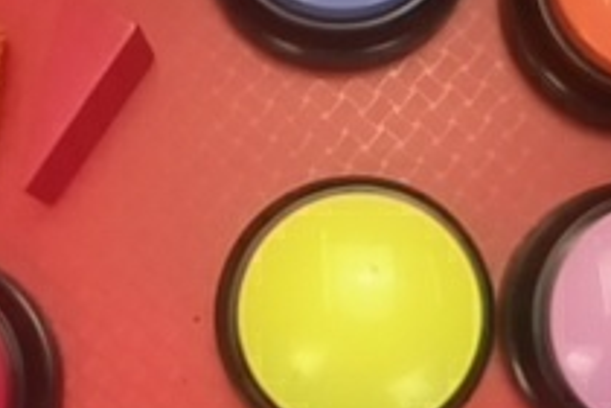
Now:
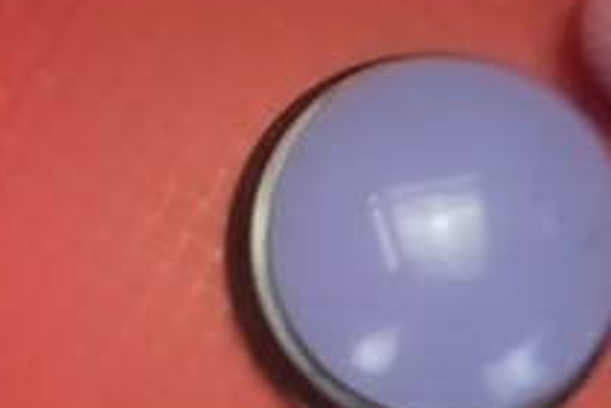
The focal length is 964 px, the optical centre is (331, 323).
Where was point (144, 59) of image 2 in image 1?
out of view
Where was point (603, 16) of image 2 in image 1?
out of view
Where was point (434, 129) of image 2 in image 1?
out of view
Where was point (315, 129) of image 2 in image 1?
out of view
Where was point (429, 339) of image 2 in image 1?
out of view
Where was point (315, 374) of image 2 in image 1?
out of view
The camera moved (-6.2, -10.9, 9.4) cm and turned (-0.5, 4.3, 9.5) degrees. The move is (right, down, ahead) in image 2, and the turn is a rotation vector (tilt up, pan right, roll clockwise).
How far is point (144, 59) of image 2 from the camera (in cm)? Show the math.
In image 1: out of view, so can't triangulate
Depth ≈ 21.6 cm
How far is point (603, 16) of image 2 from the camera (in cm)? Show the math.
In image 1: out of view, so can't triangulate
Depth ≈ 19.7 cm
